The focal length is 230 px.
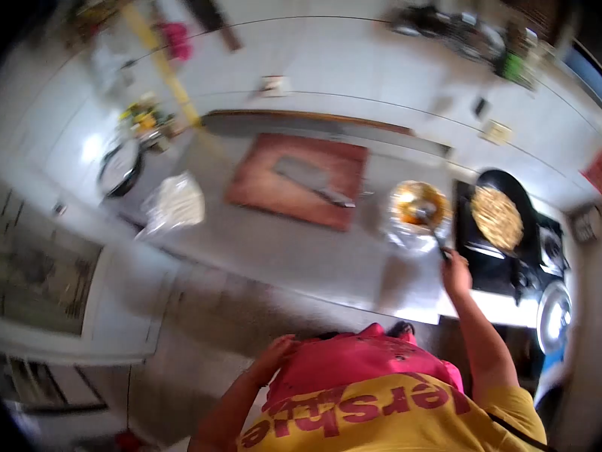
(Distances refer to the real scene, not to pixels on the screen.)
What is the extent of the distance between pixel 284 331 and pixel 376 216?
979mm

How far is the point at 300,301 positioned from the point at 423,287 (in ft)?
2.579

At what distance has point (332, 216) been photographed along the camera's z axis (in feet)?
2.232

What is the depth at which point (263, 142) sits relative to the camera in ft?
2.794

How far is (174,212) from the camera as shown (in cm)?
76.4

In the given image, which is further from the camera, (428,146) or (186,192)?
(186,192)

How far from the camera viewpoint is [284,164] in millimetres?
755

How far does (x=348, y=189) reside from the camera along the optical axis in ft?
2.200

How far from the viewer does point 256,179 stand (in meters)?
0.782

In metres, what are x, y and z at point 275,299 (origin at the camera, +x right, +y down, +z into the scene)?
(-0.151, 0.415, 1.271)

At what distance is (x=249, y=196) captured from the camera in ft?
2.585

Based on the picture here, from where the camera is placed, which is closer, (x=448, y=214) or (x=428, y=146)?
(x=448, y=214)

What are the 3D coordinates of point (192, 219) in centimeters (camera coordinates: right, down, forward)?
(-38.6, -2.6, 76.2)

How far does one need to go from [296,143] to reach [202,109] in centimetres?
47.7

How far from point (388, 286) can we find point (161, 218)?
2.713ft

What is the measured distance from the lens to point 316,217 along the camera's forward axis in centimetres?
69.5

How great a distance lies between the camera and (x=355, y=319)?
1.191 m

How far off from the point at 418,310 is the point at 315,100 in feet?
2.471

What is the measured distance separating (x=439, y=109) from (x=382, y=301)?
636mm

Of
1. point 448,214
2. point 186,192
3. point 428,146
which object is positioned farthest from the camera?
point 186,192

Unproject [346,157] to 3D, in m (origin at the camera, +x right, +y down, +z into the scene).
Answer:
(0.152, -0.231, 0.743)

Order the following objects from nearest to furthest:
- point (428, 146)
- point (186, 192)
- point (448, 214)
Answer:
point (448, 214)
point (428, 146)
point (186, 192)
